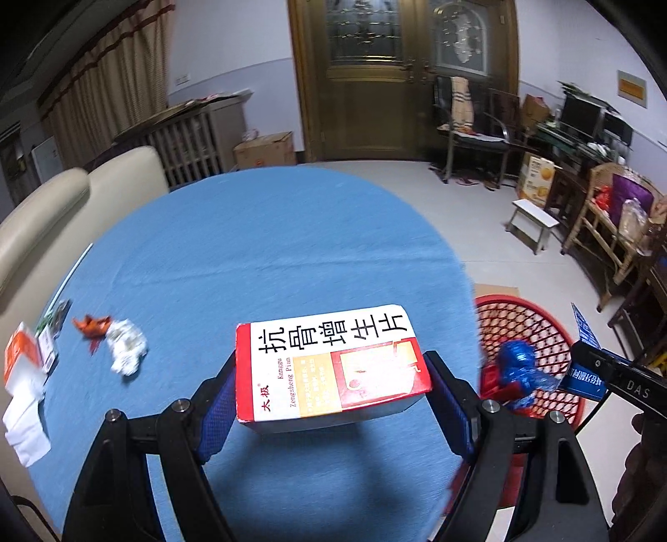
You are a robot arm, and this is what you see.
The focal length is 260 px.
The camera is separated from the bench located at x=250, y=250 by 348 mm.
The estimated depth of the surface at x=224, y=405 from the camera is 82 mm.
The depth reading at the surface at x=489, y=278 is 1102 mm.
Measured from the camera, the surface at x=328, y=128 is 2145 mm away.
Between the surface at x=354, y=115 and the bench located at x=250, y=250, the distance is 2329 mm.
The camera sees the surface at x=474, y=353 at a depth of 207 mm.
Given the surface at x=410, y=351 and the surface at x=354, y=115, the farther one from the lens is the surface at x=354, y=115.
